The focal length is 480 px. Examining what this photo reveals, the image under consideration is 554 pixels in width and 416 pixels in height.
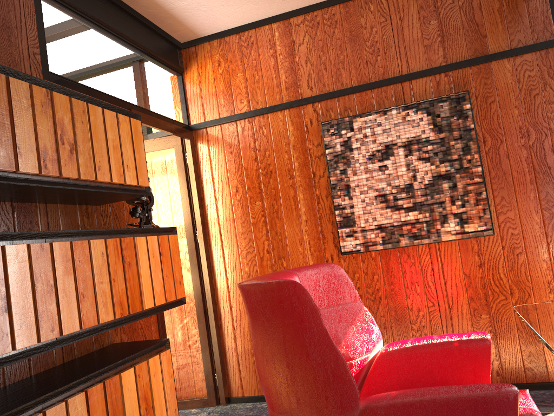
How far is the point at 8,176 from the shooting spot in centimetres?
151

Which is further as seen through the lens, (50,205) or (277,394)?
(50,205)

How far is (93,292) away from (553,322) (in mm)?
1648

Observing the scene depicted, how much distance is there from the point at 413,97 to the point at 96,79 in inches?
73.6

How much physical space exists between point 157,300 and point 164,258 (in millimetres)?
210

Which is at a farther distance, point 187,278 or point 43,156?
point 187,278

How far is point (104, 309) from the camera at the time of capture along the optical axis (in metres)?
1.79

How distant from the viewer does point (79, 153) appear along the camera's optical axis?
1.80 meters

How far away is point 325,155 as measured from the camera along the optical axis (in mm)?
3109

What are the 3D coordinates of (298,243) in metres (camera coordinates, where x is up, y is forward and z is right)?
(-0.24, 3.20, 0.15)

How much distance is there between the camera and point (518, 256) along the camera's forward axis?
110 inches

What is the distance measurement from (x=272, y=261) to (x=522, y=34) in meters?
2.07

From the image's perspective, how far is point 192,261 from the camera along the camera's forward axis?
3364 millimetres

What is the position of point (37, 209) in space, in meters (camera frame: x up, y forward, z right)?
(-0.01, 1.98, -0.99)

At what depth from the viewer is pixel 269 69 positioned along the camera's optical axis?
3.29 meters

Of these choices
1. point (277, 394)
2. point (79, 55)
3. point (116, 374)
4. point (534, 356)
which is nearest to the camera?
point (277, 394)

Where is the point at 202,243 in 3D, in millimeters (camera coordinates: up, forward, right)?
(-247, 3350, -523)

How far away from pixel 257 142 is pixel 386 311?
55.3 inches

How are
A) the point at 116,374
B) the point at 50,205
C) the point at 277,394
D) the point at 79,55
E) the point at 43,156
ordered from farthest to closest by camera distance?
1. the point at 79,55
2. the point at 50,205
3. the point at 116,374
4. the point at 43,156
5. the point at 277,394

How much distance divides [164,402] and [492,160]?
88.1 inches

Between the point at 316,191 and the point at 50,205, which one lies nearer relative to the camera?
the point at 50,205

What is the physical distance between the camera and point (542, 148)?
278cm

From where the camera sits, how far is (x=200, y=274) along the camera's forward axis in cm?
338
